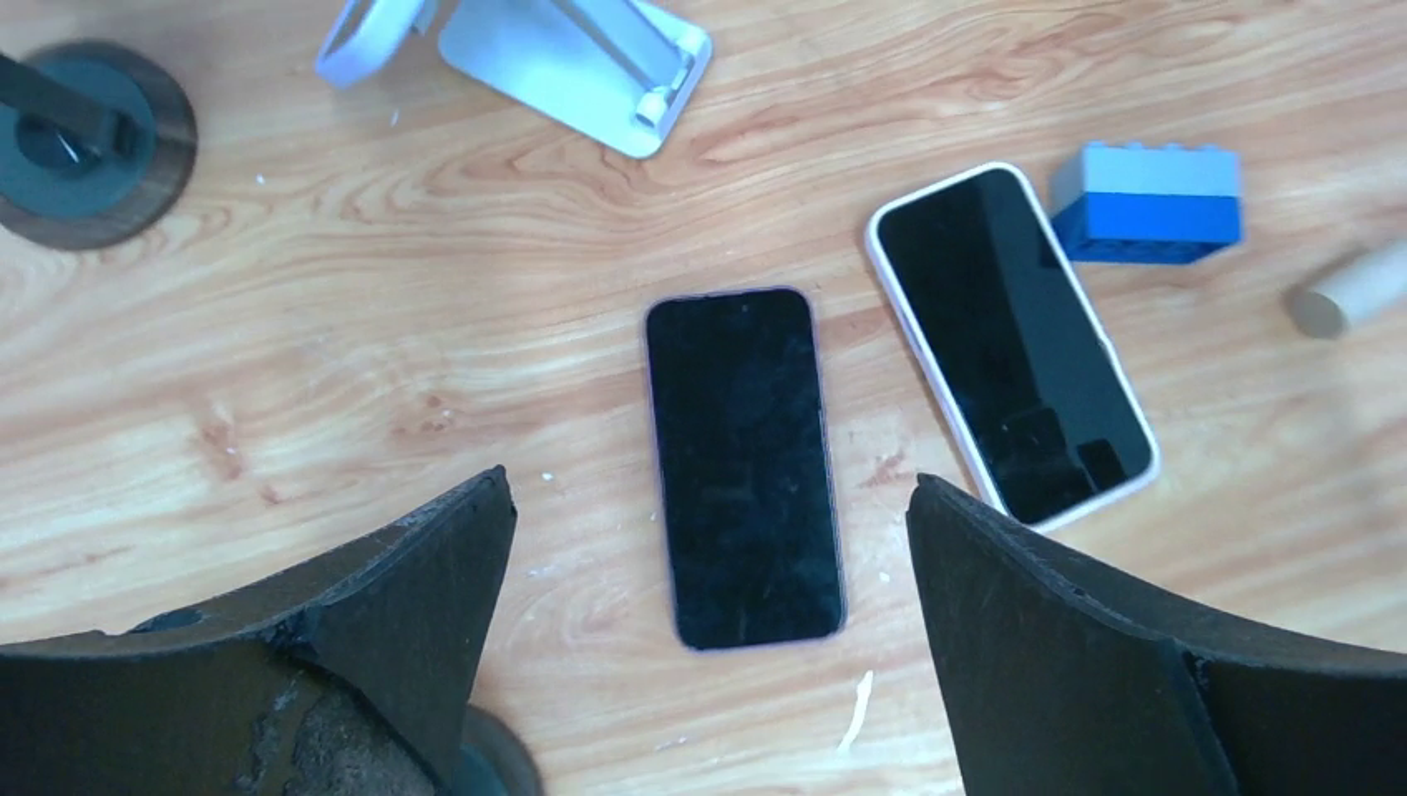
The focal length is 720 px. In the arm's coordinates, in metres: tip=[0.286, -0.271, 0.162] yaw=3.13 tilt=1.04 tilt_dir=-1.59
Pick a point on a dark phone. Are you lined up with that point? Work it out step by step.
Dark phone: pixel (730, 344)
Spot straight below the gripper: (707, 499)
Error right in the picture ~ 0.009 m
Error up in the picture ~ 0.065 m
Picture right, in the arm's axes = (cos(yaw), sin(yaw)) = (cos(3.13), sin(3.13)) = (-1.000, 0.012)
Picture up, in the arm's axes = (-sin(yaw), cos(yaw)) = (-0.012, -1.000)
Move = error right * picture right + error up * picture up = 0.009 * (-1.000, 0.012) + 0.065 * (-0.012, -1.000) = (-0.010, -0.065) m
Target = tip + move = (0.286, -0.271) + (-0.010, -0.065) = (0.276, -0.336) m
Length of the move = sqrt((-0.010)**2 + (-0.065)**2) = 0.066 m
Lined up (within 0.02 m)? 0.066 >= 0.02, so no
